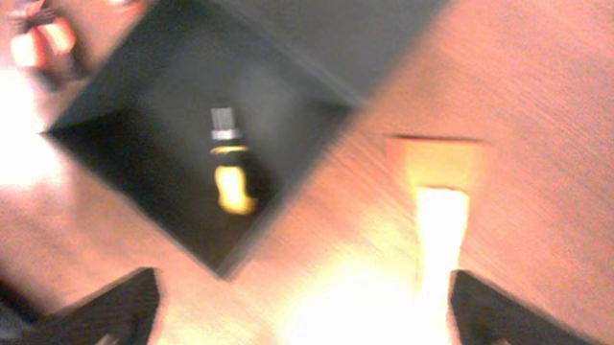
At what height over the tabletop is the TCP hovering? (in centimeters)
~24.0 cm

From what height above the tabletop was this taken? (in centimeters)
~33.6 cm

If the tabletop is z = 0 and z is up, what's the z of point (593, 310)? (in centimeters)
~0.0 cm

